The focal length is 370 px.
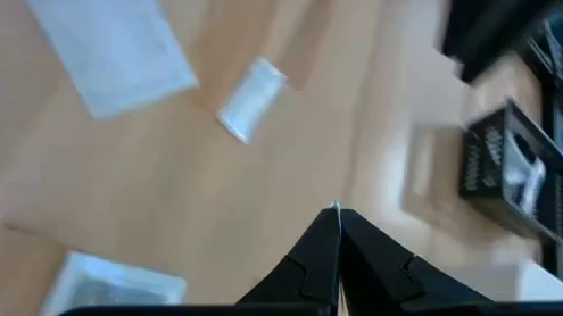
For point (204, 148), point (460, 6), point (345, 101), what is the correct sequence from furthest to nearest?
point (345, 101)
point (204, 148)
point (460, 6)

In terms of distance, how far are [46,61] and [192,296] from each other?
13.3cm

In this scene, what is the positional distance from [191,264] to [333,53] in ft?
0.616

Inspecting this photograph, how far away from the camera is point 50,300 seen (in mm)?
163

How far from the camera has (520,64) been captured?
20.25 inches

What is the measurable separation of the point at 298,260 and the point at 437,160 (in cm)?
31.3

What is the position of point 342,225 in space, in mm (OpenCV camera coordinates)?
(15, 17, 91)

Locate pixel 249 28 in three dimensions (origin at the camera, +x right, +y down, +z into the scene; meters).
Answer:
(-0.021, -0.085, 0.249)

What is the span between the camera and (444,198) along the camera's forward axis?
1.126 feet

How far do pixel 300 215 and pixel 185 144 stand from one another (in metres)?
0.087

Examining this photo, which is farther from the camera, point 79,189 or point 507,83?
point 507,83

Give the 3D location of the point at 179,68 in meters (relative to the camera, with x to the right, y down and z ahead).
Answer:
(-0.057, -0.050, 0.216)

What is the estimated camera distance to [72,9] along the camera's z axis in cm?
19.0

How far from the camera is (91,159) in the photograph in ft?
0.598

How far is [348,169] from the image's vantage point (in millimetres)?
278

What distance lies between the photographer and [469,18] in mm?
149

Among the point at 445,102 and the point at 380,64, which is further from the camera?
the point at 445,102

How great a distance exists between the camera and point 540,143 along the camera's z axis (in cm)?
39.2

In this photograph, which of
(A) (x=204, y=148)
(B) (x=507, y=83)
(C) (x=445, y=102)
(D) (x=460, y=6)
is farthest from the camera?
(B) (x=507, y=83)

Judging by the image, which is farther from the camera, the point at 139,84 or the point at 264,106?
the point at 264,106

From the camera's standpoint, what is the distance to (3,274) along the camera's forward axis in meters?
0.157

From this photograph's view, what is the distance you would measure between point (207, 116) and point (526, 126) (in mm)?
340
